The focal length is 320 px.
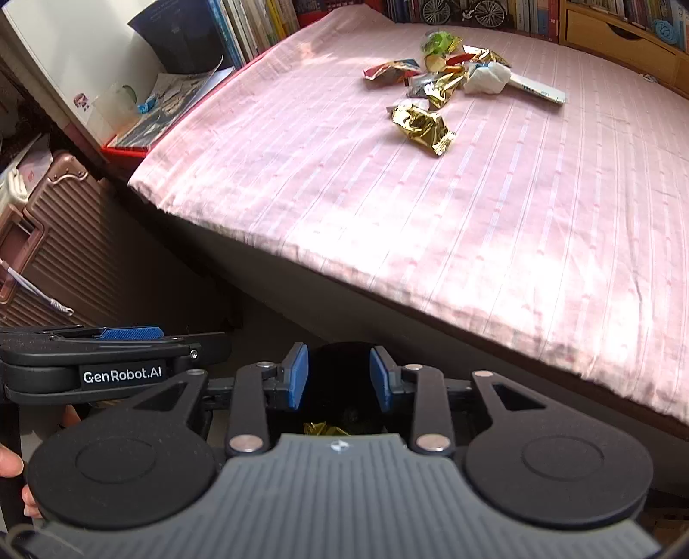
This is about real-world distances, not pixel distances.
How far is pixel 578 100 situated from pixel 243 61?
22.81 inches

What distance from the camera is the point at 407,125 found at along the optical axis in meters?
0.29

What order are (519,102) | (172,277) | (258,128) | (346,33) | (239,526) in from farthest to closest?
1. (172,277)
2. (346,33)
3. (258,128)
4. (519,102)
5. (239,526)

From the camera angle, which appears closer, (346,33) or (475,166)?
(475,166)

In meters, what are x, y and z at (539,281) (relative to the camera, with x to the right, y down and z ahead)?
(0.143, 0.004, 0.200)

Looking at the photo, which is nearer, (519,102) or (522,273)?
(522,273)

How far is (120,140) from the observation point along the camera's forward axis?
1.563 ft

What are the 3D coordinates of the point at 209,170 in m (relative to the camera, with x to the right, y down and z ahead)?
(-0.172, -0.136, 0.376)

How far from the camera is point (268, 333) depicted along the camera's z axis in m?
0.99

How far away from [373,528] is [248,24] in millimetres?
766

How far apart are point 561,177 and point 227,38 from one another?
0.57m

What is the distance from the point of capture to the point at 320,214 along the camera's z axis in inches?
11.19

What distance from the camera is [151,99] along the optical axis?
487 millimetres

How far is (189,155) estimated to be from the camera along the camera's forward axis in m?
0.39

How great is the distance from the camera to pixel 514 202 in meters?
0.24

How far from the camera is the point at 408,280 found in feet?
0.75

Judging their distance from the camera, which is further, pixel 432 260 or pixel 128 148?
pixel 128 148

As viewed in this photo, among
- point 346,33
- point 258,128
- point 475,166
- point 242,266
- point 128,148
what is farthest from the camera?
point 242,266

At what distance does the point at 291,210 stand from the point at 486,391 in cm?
25.4

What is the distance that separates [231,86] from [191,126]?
0.308ft

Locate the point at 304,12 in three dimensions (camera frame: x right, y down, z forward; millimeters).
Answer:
(-91, -644, 585)

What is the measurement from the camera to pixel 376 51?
0.45m

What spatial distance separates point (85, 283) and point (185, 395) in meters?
0.70
